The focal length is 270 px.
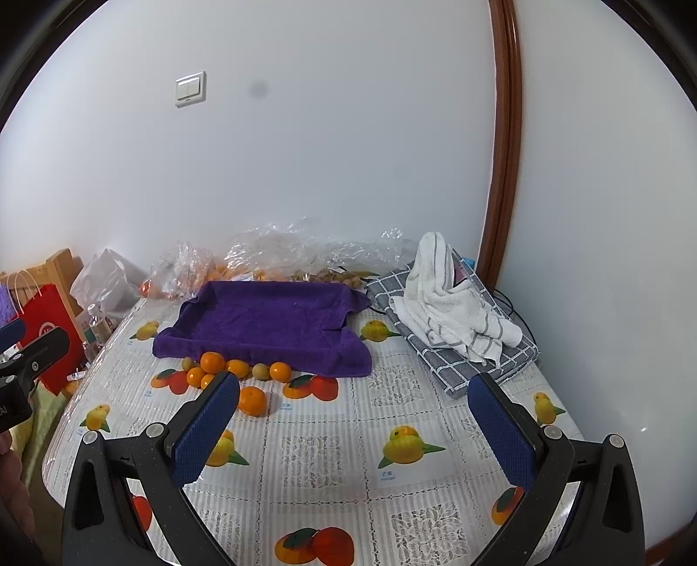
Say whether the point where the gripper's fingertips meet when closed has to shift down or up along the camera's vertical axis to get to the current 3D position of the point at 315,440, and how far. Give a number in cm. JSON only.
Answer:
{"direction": "down", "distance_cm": 14.8}

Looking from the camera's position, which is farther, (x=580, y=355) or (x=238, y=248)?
(x=238, y=248)

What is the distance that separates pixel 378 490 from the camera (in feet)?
0.81

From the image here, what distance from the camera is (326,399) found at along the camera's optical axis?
1.198 ft

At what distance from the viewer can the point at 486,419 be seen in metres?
0.09

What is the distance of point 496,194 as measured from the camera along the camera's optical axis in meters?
0.59

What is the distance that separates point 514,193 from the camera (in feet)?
1.87

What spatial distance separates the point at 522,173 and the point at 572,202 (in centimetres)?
18.7

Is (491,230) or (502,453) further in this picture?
(491,230)

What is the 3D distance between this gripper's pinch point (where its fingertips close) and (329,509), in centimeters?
22.1

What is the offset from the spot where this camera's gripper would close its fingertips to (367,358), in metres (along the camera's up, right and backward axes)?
(-0.061, 0.019, -0.283)

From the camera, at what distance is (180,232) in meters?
0.62

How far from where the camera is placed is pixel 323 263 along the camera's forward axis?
0.59m

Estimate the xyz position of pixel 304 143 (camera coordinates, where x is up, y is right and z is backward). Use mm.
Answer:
(356, -114, -544)

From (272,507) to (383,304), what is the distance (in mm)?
402

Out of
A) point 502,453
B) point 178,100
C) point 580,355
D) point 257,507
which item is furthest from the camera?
point 178,100

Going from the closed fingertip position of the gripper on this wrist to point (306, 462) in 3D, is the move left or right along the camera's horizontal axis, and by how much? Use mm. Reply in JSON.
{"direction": "left", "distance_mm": 59}

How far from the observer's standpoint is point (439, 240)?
1.595 ft

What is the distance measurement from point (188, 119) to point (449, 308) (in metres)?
0.74

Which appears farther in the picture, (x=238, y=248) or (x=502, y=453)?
(x=238, y=248)

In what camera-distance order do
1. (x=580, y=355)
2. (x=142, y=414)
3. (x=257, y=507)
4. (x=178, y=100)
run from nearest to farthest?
(x=257, y=507), (x=142, y=414), (x=580, y=355), (x=178, y=100)

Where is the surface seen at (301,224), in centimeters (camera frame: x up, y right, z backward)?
(16.0, -11.7, -57.8)

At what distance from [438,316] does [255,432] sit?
1.100 ft

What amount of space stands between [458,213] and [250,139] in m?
0.56

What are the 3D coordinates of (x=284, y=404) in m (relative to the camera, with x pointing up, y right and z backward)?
(-0.155, -0.099, -0.354)

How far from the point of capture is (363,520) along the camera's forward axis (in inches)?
8.42

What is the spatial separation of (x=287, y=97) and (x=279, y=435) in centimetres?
66.7
